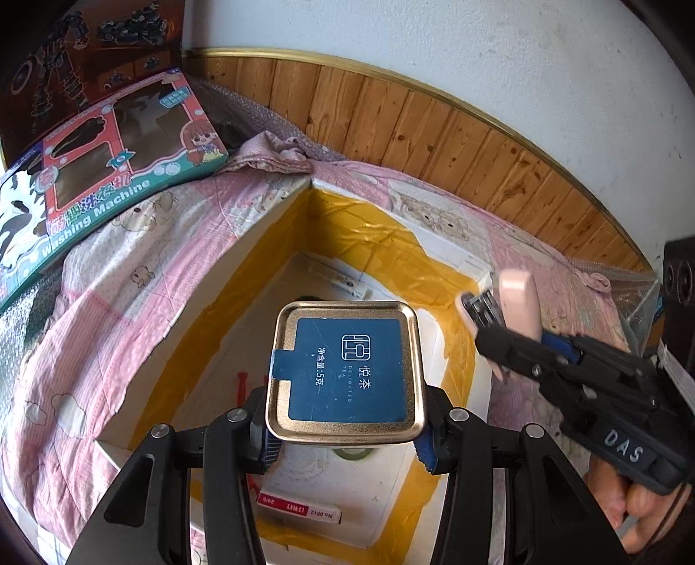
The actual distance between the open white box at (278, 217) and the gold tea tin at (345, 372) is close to 192 millimeters.
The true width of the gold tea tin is 50 millimeters.
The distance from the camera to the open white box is 236 millimeters.
